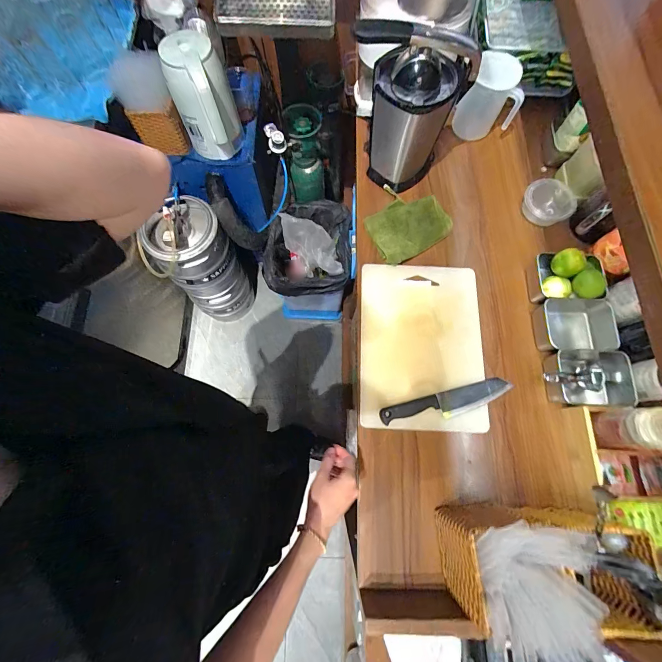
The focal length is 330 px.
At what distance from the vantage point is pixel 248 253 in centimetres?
121.0

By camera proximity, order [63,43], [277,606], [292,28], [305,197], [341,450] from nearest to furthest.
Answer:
[277,606] → [341,450] → [292,28] → [63,43] → [305,197]

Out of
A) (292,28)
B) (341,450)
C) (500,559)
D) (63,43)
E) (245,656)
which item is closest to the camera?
(245,656)

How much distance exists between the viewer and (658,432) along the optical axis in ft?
1.572

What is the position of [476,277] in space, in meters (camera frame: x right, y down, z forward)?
(0.330, -0.120, 0.736)

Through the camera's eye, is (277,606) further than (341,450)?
No

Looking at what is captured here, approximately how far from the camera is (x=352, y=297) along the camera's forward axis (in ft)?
4.687

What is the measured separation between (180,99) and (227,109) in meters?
0.124

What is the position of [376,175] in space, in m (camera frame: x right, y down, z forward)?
(0.111, -0.379, 0.793)

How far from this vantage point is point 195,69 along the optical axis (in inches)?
32.41

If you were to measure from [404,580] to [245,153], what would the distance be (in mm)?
1163

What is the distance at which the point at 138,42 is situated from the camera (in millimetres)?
1007

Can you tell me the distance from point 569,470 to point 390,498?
1.101 ft

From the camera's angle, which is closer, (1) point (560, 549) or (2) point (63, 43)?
(1) point (560, 549)

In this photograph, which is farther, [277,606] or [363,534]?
[363,534]

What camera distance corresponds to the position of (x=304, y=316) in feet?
5.096

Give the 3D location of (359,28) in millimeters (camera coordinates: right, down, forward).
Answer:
(47, -503, 541)

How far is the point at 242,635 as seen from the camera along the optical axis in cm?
34.7

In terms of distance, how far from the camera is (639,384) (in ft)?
1.973

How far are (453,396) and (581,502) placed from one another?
278mm

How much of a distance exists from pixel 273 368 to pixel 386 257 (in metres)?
0.963

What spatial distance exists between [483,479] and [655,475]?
298 millimetres

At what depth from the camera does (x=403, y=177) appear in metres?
0.766
